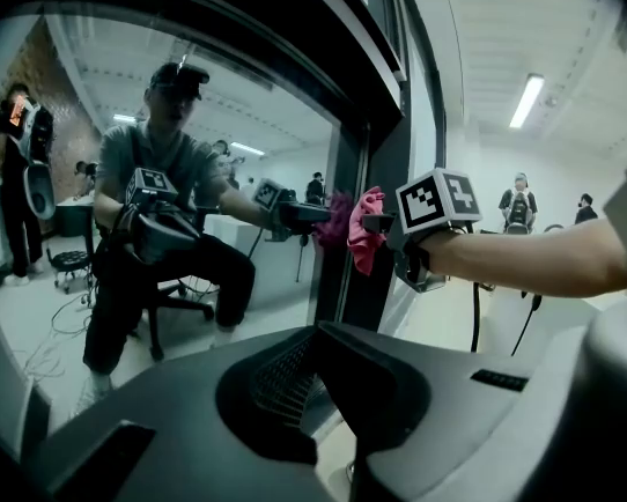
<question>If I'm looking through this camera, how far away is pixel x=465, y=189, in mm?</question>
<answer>Around 156 millimeters.</answer>
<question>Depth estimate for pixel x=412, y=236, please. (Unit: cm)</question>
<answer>I'd estimate 20.1 centimeters.</answer>
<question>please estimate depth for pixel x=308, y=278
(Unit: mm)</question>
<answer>Roughly 1386 millimeters.</answer>
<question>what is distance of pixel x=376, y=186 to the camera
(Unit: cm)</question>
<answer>34.8 centimeters or so.</answer>
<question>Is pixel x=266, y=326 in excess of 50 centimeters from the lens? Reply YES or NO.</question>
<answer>YES</answer>
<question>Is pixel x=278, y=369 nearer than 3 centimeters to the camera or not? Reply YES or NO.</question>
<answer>NO</answer>
